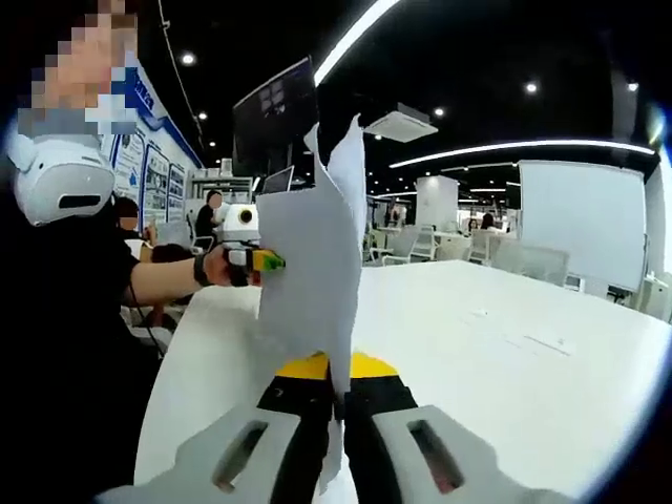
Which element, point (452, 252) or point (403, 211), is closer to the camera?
point (452, 252)

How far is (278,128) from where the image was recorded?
809 millimetres

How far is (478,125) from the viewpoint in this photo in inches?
109.80

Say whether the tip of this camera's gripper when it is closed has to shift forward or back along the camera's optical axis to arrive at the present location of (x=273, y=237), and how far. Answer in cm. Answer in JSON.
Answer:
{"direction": "forward", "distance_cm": 14.9}

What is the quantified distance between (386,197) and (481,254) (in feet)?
9.932

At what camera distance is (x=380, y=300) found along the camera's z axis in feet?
1.646

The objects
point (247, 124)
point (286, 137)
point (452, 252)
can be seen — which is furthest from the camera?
point (452, 252)

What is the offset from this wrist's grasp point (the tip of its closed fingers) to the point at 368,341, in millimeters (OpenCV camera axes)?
(37, 76, 189)

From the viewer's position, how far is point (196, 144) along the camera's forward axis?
3.758m

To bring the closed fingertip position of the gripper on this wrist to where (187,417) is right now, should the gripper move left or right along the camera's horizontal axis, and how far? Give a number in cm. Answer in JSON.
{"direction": "left", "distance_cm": 15.8}

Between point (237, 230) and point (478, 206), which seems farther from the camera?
point (478, 206)

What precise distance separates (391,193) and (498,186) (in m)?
3.201

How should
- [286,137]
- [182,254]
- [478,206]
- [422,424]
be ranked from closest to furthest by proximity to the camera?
[422,424] < [182,254] < [286,137] < [478,206]

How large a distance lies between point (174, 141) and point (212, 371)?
3.980 m

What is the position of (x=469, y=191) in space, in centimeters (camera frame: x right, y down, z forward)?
(372.3, -178.1, 518.7)

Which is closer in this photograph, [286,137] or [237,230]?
[237,230]

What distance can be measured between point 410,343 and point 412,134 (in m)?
3.745

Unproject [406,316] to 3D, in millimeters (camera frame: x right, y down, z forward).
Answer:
(140, 122, 412)

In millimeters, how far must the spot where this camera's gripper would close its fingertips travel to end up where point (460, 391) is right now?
180

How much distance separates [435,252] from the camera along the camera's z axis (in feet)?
10.911

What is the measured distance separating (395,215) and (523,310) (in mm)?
5192

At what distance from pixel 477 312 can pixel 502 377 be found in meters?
0.242

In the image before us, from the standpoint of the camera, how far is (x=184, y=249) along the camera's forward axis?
0.700 metres

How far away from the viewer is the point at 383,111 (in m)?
2.883

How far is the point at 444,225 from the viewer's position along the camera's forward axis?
5405mm

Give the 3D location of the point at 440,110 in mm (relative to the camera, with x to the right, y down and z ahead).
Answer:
(1625, -2261, 2631)

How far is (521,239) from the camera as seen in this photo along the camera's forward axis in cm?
87.9
